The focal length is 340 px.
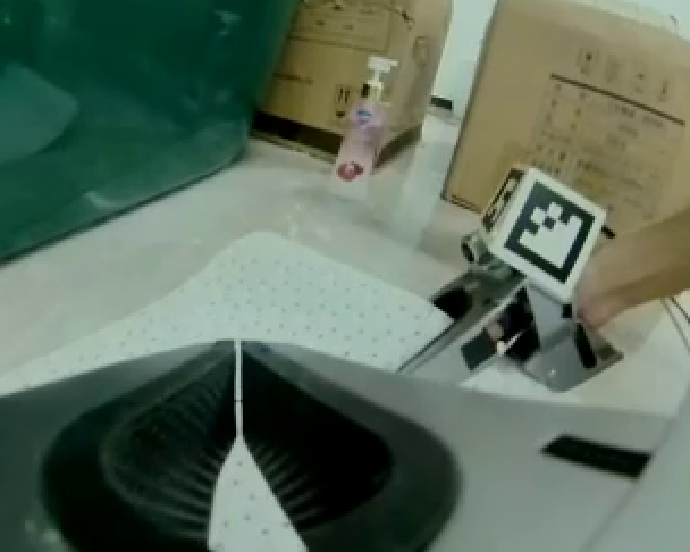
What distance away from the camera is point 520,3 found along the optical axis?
1.655 ft

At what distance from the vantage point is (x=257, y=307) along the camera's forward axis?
32.0 cm

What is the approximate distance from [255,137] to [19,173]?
26.02 inches

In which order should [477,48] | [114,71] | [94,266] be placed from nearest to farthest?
[114,71], [94,266], [477,48]

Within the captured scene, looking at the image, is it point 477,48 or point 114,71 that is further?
point 477,48

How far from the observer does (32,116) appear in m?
0.18

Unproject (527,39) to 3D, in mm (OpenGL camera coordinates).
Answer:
(368, 400, -536)

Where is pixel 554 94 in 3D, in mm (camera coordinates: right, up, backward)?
(410, 302, -568)

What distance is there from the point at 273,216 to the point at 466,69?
7.827ft

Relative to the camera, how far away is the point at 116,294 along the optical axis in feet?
0.95

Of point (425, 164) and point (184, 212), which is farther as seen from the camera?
point (425, 164)

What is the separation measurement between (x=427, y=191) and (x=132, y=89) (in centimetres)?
64.4

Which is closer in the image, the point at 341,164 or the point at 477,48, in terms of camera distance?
the point at 341,164

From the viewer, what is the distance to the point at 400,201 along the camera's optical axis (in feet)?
2.23

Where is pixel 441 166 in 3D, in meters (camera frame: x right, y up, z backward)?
(0.290, 0.302, -0.988)

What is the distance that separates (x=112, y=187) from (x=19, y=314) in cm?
18.0

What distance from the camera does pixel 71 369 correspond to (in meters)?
0.21

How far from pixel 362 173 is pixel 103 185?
42.1 centimetres

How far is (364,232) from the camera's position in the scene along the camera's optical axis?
21.04 inches

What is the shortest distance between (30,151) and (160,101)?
0.539 feet

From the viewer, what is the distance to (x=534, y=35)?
526mm

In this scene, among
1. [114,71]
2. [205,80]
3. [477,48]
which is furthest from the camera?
[477,48]

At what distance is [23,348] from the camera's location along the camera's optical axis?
208mm
